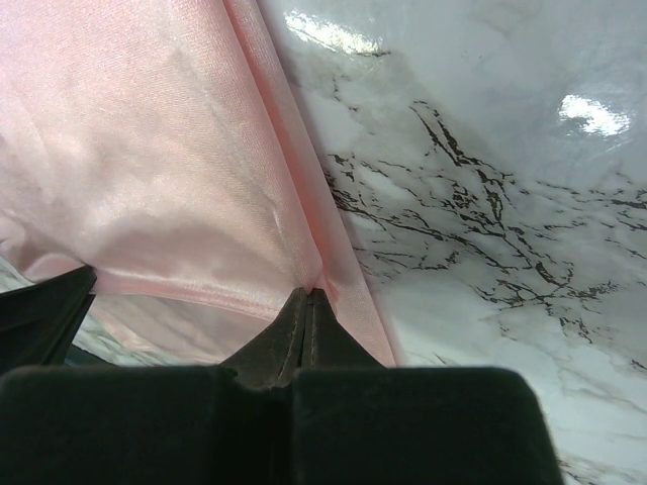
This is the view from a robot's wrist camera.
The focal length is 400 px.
**Work out how far point [148, 144] is from the camera's viewpoint.**
Approx. 14.5 cm

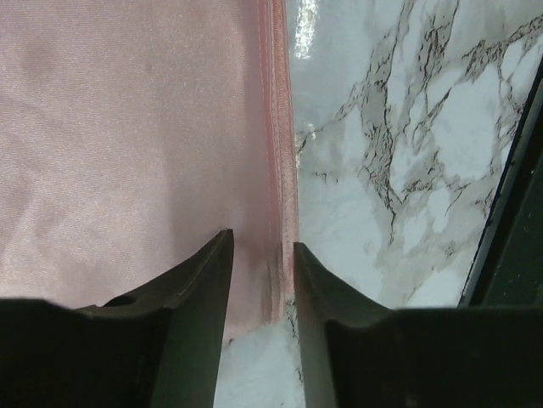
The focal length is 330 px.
**Work out how far point [366, 393] is from the camera's viewpoint.**
Approx. 4.3 cm

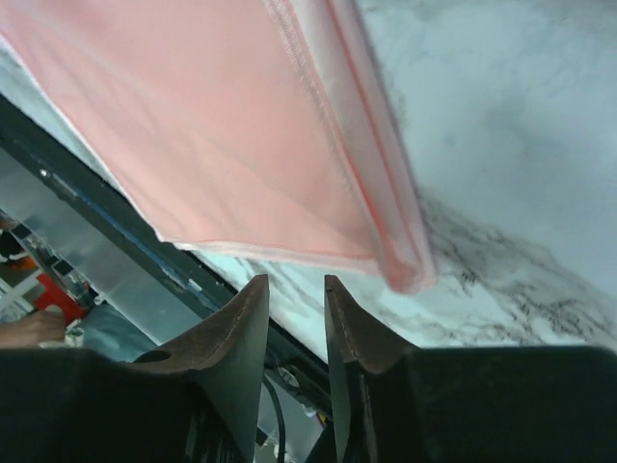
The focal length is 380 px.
**Work out how far point [107, 131] is from the camera's viewpoint.**
Approx. 25.1 cm

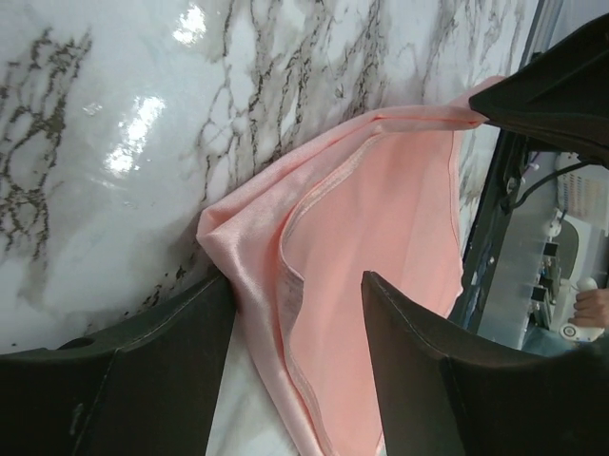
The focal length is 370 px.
**Work out how far point [437, 234] is from the camera's viewpoint.**
Approx. 31.6 cm

